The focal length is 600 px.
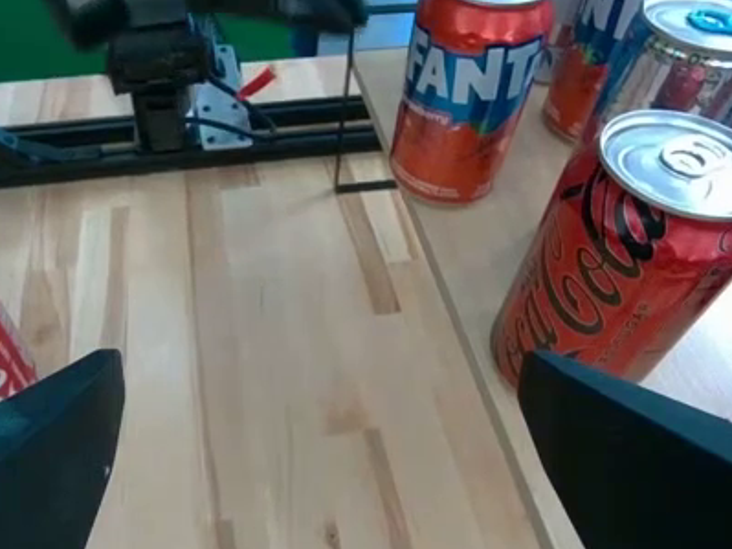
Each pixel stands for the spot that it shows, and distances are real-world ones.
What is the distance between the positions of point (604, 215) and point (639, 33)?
3.74 inches

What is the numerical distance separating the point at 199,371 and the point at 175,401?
2.9 centimetres

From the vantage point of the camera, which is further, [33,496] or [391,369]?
[391,369]

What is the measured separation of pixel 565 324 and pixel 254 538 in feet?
0.795

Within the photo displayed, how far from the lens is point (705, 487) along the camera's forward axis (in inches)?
2.88

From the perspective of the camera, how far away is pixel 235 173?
1.907 feet

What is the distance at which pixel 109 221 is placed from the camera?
522mm

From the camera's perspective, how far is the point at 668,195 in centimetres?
19.5

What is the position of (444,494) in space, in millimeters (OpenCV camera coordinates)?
(50, 144, 399)

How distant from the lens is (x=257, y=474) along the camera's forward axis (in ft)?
1.282

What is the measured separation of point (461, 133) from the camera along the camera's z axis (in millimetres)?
330

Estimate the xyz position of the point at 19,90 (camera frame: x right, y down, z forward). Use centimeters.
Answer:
(-39.8, -21.2, 63.6)

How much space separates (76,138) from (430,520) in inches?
18.99

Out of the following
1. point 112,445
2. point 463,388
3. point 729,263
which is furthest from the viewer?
point 463,388

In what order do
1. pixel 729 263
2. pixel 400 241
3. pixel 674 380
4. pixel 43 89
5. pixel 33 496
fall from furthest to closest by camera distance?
pixel 43 89
pixel 400 241
pixel 674 380
pixel 729 263
pixel 33 496

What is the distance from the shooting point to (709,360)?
1.015ft

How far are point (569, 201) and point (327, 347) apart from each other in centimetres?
27.8

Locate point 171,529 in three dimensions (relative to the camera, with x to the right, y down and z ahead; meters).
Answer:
(-0.123, 0.161, 0.360)

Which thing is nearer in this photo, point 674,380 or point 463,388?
point 674,380

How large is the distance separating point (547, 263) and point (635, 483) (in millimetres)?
155

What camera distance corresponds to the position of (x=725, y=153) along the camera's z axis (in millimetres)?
212

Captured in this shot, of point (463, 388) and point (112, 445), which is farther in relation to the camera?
point (463, 388)

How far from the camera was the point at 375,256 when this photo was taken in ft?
1.734
